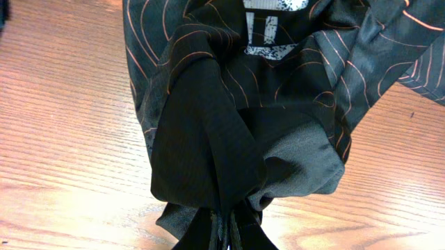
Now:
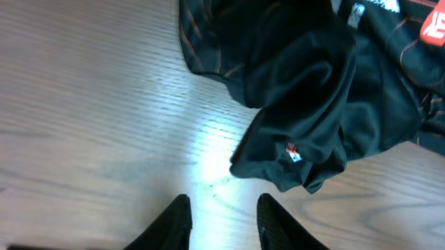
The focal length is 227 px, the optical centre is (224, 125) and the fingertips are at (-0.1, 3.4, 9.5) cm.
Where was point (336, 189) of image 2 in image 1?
[326, 223]
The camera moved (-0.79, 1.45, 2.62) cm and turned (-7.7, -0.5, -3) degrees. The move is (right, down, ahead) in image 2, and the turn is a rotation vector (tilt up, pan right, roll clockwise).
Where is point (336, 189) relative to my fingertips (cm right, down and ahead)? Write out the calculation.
In image 1: (326, 223)
Lens distortion: small
With the camera's turn undone = (326, 223) rotated by (7.7, 0.5, 3) degrees = (319, 194)
Parallax in x = 319 - 336 = -17 px
Pixels from centre = 319 - 224 = 95 px
Depth = (focal length × move right - pixels from centre × move ahead) / parallax = (227 × (-0.79) - 95 × 2.62) / (-17) = (-179.33 - 248.9) / (-17) = -428.23 / (-17) = 25.2 cm
Right of the camera = (x - centre x) × depth / focal length = (336 - 224) × 25.2 / 227 = 12.4 cm
Down from the camera = (y - centre y) × depth / focal length = (189 - 125) × 25.2 / 227 = 7.1 cm
Offset = (right, down, depth) - fingertips = (12.4, 7.1, 25.2) - (-0.1, 3.4, 9.5) = (12.5, 3.7, 15.7) cm
If I closed now, would that point be between the fingertips? no
